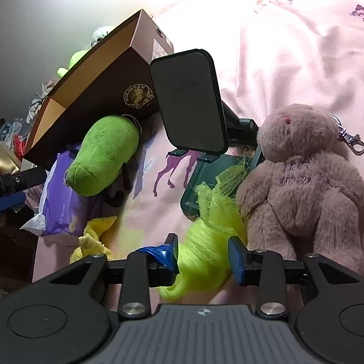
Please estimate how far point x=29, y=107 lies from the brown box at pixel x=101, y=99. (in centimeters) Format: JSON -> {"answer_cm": 101.2}
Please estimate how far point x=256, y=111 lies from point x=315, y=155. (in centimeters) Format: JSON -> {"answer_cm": 10.9}
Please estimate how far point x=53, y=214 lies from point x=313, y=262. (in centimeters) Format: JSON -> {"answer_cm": 31.7}
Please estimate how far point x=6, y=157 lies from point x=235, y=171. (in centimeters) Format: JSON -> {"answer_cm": 101.8}
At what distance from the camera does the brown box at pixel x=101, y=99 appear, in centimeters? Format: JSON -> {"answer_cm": 31.1}
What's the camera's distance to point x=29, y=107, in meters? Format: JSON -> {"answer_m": 1.008}
